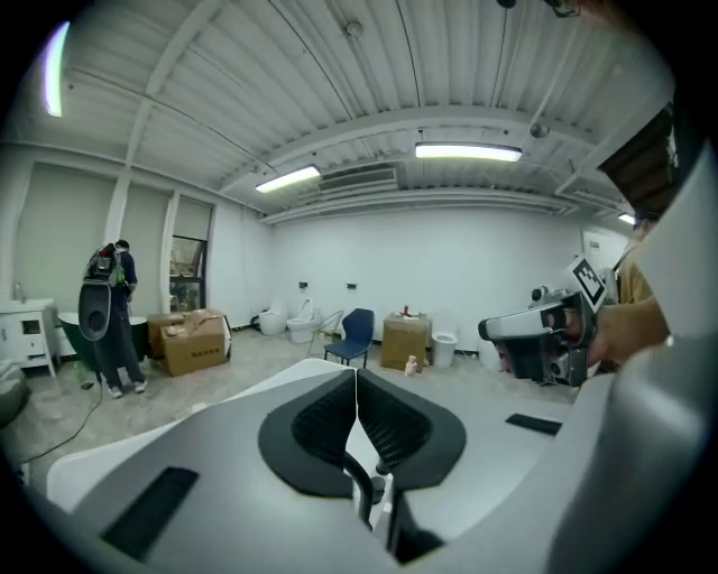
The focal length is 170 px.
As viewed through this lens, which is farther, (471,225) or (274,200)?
(274,200)

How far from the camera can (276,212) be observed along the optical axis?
3.422 metres

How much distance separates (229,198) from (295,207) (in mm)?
1307

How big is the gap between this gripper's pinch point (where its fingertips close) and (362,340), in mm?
1850

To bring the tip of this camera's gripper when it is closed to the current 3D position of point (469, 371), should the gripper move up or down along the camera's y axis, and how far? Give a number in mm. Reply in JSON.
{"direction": "down", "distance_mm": 1053}

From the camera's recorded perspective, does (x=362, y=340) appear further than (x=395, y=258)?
No

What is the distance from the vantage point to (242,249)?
10.364 ft

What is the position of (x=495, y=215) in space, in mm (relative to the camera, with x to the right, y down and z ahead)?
(2368, -1228, 2180)

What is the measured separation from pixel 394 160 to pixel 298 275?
2.757 m

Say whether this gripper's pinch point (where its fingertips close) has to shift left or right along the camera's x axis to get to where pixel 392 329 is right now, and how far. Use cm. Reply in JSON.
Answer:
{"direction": "right", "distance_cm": 49.8}

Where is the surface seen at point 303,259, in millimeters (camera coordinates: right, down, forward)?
(-1051, -641, 3492)

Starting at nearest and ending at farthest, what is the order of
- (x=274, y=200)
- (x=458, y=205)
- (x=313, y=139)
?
1. (x=313, y=139)
2. (x=458, y=205)
3. (x=274, y=200)

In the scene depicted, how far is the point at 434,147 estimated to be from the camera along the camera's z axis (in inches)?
50.68

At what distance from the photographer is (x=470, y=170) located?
1.907 m

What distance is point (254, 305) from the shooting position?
3.444 meters

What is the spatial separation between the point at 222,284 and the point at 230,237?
96.1 centimetres

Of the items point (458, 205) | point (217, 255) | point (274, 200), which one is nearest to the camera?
point (458, 205)

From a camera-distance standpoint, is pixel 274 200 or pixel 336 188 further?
pixel 274 200

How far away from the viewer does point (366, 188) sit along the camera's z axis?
2387 millimetres

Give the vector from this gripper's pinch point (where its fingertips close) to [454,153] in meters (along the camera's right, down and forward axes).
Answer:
(1.038, -1.455, 1.180)

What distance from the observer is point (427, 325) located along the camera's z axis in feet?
6.521

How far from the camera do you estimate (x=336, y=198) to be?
2716 mm

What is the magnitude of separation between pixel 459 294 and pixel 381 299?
129.3 centimetres

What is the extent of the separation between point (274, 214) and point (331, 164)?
70.24 inches

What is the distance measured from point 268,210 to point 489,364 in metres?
4.957

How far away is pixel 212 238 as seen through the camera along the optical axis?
2.552m

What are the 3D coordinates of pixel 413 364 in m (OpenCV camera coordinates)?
(0.283, 0.353, 0.723)
